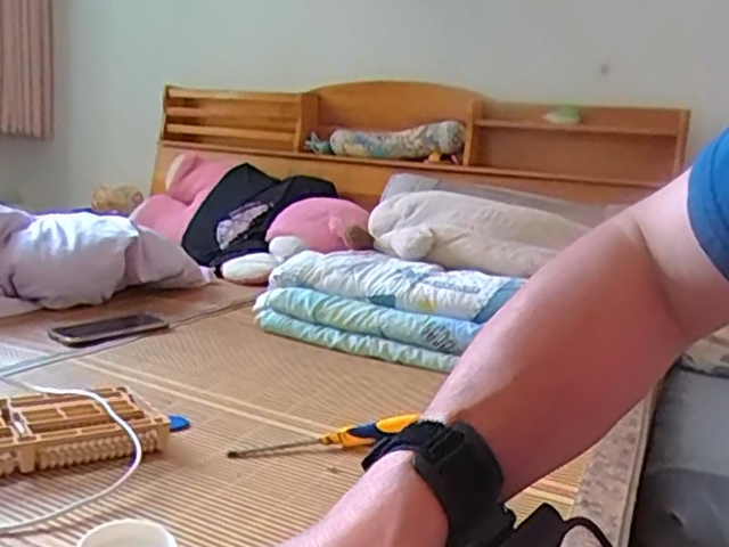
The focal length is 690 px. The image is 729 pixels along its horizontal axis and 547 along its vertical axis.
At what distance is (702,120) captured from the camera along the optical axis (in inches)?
66.01

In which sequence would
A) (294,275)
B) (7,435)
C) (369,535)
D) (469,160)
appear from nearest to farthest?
1. (369,535)
2. (7,435)
3. (294,275)
4. (469,160)

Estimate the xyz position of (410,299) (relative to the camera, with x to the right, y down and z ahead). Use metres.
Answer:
(0.073, 0.041, 1.099)

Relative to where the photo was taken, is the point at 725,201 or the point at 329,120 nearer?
the point at 725,201

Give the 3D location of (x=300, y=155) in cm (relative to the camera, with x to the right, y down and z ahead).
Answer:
(-16.8, -30.8, 181.6)

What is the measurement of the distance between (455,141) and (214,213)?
617mm

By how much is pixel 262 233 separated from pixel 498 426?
4.376ft

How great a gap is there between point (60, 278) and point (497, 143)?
1.031m

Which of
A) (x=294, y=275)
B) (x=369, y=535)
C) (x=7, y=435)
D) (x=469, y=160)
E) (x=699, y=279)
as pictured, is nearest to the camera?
(x=369, y=535)

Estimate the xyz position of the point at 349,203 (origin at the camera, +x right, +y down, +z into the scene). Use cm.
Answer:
(-3.8, -17.1, 169.5)

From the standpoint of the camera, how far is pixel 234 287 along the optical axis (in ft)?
4.699

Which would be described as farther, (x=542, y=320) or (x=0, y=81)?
(x=0, y=81)

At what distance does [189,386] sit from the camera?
89.4cm

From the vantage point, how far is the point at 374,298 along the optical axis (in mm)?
1120

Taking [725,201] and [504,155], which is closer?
[725,201]

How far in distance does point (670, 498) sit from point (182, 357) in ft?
2.341

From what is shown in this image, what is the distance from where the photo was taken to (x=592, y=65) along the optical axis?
1.732 metres

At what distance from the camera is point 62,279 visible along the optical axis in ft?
3.881

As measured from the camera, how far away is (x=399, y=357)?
41.32 inches

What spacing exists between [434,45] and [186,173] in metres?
0.760

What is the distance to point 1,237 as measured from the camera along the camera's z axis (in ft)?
3.947

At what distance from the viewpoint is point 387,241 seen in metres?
1.314

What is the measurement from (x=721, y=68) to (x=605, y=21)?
303 mm
